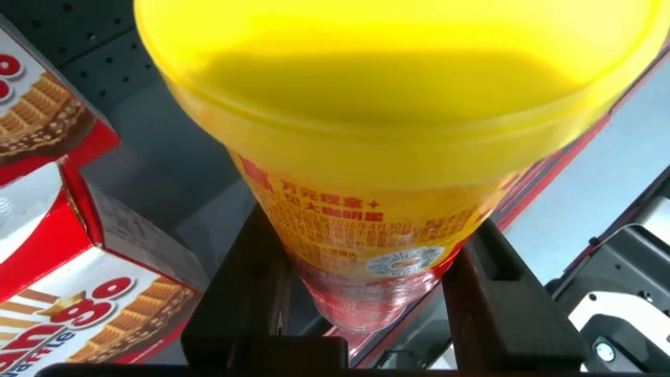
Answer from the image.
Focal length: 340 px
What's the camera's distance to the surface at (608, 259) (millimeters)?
roughly 387 millimeters
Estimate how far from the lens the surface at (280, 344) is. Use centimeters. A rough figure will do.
roughly 6 centimeters
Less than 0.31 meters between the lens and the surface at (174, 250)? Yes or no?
yes
